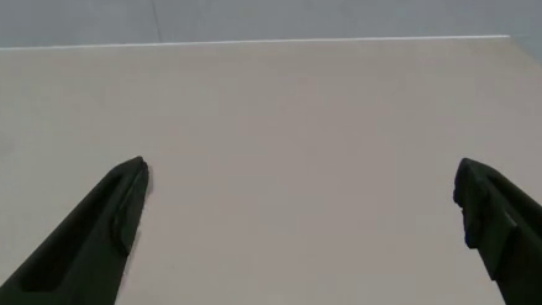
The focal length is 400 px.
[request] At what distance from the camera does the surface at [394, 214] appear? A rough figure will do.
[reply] around 34 cm
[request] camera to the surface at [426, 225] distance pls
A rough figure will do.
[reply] around 33 cm
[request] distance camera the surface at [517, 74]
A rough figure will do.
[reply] around 51 cm
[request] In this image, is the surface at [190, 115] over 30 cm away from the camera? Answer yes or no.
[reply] yes
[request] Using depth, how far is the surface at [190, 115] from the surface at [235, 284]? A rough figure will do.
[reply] around 23 cm
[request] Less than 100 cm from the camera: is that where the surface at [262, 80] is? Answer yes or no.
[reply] yes
